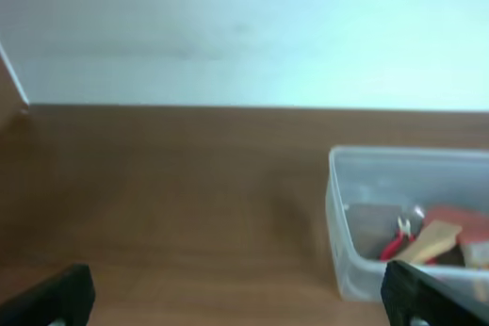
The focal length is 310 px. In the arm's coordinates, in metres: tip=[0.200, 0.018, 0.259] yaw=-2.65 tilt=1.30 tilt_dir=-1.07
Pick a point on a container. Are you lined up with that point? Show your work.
Container: pixel (386, 179)
Going straight down, the gripper lands: below the picture
Offset right in the picture ≈ 0.212 m
Offset up in the picture ≈ 0.277 m
Picture right, in the arm's axes = (cos(yaw), sin(yaw)) = (cos(-2.65), sin(-2.65)) = (-0.882, -0.472)
Picture up, in the arm's axes = (-sin(yaw), cos(yaw)) = (0.472, -0.882)
Move = offset right × picture right + offset up × picture up = 0.212 × (-0.882, -0.472) + 0.277 × (0.472, -0.882) = (-0.056, -0.344) m
Target = tip + move = (0.200, 0.018) + (-0.056, -0.344) = (0.144, -0.326) m
Length of the move = √((-0.056)² + (-0.344)²) = 0.349 m
Lined up (within 0.02 m)? 0.349 ≥ 0.02, so no
